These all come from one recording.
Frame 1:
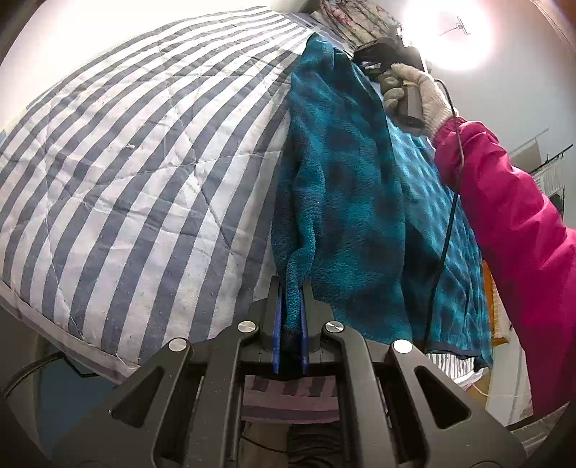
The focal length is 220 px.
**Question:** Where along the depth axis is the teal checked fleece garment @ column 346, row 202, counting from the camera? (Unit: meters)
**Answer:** Roughly 0.163m.

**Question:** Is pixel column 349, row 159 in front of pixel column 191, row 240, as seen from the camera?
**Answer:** No.

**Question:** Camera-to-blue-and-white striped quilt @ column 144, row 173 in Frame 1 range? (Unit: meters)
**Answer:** Roughly 0.121m.

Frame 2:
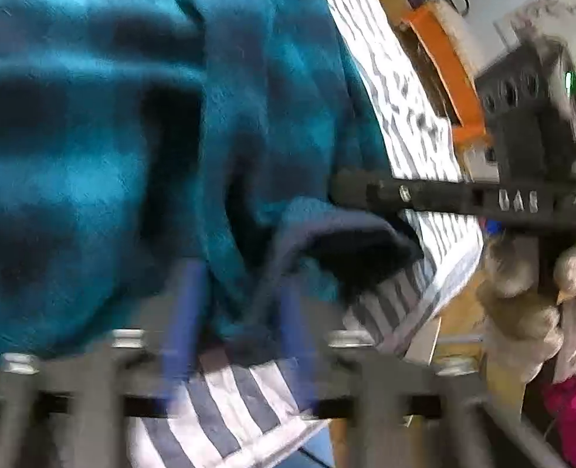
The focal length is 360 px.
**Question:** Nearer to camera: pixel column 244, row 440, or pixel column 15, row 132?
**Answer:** Pixel column 15, row 132.

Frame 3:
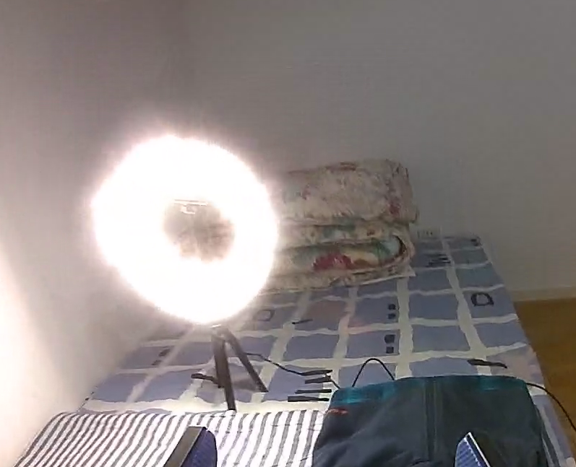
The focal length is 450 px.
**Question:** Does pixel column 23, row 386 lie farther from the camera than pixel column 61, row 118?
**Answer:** No.

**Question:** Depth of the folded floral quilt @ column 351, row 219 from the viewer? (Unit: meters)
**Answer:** Roughly 1.256m.

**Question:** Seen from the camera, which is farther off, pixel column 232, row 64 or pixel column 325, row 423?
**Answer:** Pixel column 232, row 64.

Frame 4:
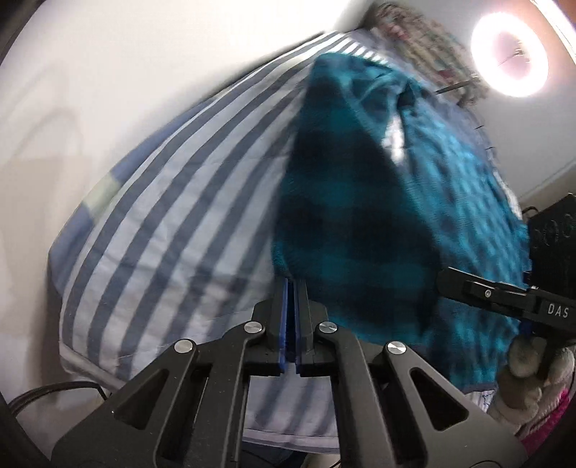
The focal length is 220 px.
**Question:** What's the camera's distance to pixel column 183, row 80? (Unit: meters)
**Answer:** Roughly 0.147m.

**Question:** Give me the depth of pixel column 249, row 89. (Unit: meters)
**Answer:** Roughly 0.183m.

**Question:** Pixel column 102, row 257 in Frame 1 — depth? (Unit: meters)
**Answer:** Roughly 0.091m.

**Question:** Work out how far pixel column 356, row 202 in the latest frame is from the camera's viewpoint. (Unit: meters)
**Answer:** Roughly 0.155m.

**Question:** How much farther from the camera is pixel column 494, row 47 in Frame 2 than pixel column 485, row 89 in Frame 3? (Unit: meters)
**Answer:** 1.267m.

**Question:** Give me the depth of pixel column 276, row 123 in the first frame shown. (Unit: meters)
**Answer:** Roughly 0.206m.

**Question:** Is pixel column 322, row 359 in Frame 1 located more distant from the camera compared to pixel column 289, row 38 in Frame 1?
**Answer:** No.

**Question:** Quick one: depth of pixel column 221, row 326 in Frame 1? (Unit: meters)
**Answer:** Roughly 0.115m.

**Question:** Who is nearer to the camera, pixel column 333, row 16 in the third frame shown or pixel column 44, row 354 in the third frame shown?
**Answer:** Pixel column 44, row 354 in the third frame shown.

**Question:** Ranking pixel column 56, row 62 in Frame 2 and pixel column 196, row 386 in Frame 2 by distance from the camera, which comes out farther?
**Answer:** Pixel column 196, row 386 in Frame 2.

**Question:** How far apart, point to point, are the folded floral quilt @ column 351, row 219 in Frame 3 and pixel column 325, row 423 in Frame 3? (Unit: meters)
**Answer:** Roughly 0.742m.

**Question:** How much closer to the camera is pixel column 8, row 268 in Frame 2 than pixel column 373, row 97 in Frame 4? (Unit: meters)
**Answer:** 0.135m.

